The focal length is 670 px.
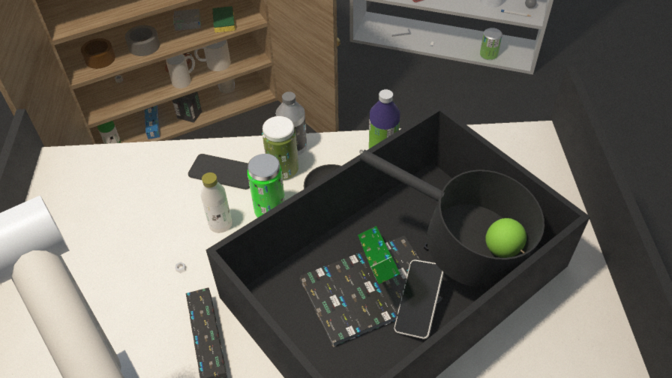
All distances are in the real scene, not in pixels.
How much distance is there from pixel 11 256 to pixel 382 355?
70.0cm

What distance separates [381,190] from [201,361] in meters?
0.541

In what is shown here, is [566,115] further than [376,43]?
No

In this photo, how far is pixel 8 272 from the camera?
81.4cm

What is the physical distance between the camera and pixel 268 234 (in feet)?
4.263

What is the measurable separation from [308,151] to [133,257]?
1.555 feet

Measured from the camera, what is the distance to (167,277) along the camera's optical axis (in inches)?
54.32

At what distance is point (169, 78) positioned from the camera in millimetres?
2407

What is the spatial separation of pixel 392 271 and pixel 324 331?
0.191m

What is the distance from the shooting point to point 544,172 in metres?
1.551

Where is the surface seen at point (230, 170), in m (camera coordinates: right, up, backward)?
(-0.247, 0.043, -1.557)

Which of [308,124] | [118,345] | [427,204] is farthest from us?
[308,124]

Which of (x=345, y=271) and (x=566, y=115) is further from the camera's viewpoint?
(x=566, y=115)

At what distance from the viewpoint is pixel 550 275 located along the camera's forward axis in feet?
4.365

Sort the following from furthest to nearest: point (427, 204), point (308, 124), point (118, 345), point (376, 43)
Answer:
point (376, 43) > point (308, 124) > point (427, 204) > point (118, 345)

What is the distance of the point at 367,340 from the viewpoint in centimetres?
127.8

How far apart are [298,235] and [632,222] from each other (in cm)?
65.1

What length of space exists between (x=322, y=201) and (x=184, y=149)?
0.445 meters

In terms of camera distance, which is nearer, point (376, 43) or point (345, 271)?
point (345, 271)

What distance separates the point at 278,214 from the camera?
1278mm

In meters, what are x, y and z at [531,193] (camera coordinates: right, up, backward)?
(0.392, -0.008, -1.336)

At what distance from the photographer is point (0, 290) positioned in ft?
4.481

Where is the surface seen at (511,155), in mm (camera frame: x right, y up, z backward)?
(419, 80, -1585)
